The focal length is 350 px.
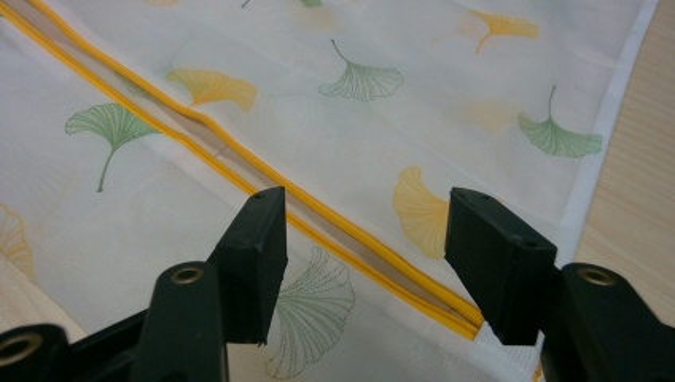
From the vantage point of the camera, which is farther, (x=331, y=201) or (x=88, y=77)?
(x=88, y=77)

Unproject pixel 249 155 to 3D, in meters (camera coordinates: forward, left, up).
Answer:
(0.180, 0.045, 0.019)

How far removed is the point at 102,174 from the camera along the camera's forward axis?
166 millimetres

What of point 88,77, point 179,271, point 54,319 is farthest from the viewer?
point 88,77

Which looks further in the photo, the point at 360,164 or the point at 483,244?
the point at 360,164

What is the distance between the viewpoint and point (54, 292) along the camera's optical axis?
138 mm

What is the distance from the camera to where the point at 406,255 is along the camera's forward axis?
0.521 feet

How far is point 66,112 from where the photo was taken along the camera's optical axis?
0.184 m

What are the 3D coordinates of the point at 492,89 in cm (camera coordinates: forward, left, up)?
(22.7, -10.3, 6.7)

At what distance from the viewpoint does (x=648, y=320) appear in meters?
0.055

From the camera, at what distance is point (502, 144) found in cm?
20.3

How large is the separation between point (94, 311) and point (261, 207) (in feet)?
0.326

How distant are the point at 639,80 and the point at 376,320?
275 millimetres

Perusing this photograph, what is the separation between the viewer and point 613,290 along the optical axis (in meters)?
0.062

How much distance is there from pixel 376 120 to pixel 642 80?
0.715 ft

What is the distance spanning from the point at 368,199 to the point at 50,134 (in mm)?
166

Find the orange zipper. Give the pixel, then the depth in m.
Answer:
(241,169), 0.176 m

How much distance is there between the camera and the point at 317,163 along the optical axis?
181mm
